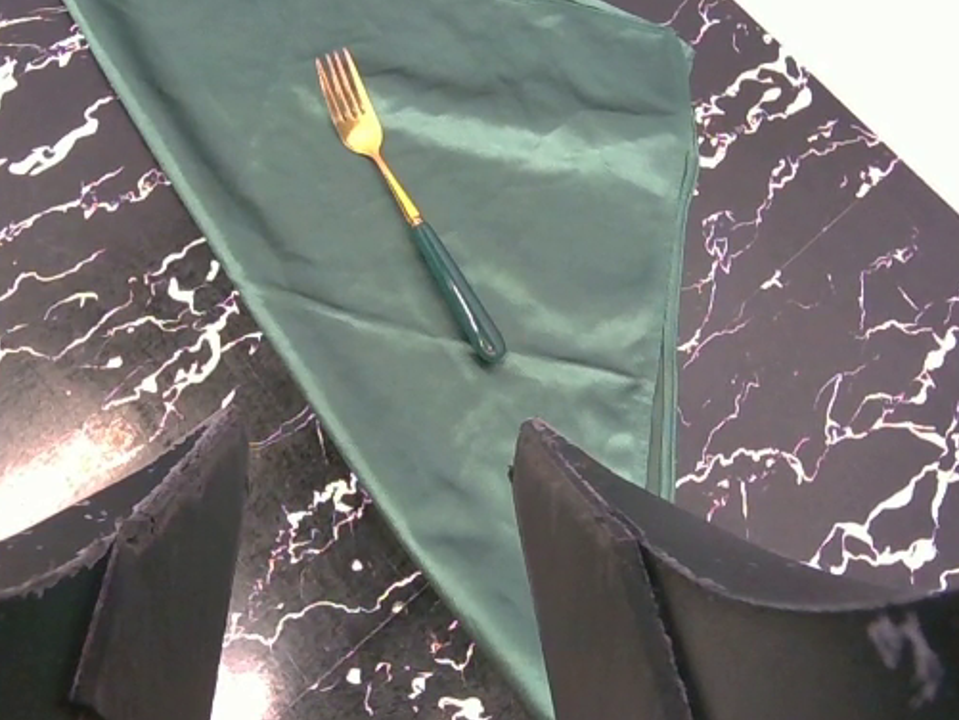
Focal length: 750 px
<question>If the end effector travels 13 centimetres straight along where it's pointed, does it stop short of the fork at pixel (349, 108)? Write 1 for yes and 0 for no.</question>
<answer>1</answer>
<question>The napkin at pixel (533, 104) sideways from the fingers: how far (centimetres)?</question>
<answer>9.2 centimetres to the right</answer>
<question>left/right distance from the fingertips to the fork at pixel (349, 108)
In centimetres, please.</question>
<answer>1.5 centimetres to the left</answer>
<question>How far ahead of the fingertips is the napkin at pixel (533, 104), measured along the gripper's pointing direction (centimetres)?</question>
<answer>30.6 centimetres</answer>
